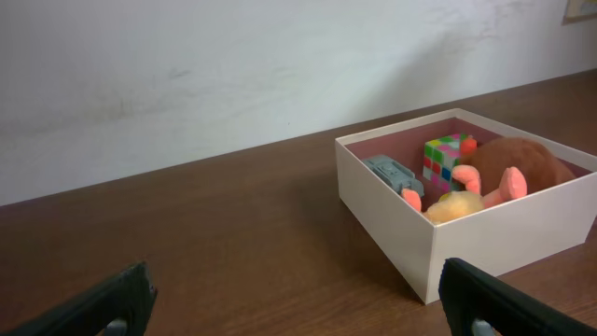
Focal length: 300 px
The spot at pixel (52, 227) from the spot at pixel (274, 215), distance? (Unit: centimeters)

35.4 cm

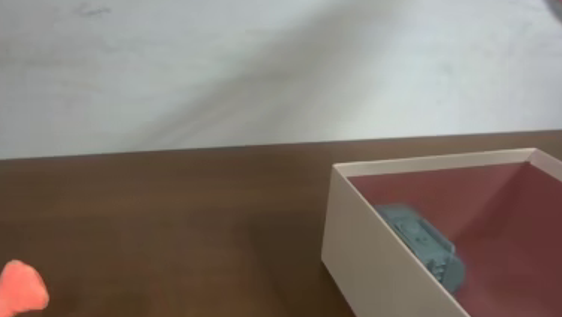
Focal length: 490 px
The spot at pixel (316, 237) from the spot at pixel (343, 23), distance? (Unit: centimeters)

28.9 cm

